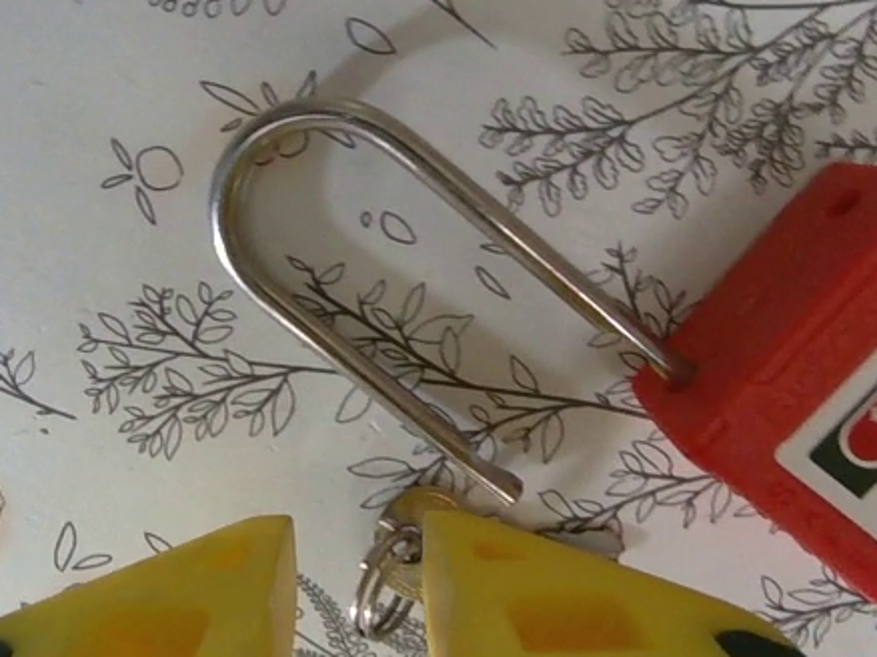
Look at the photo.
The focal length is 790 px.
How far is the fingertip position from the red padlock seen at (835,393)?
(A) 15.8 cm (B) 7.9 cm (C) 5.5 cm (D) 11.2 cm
C

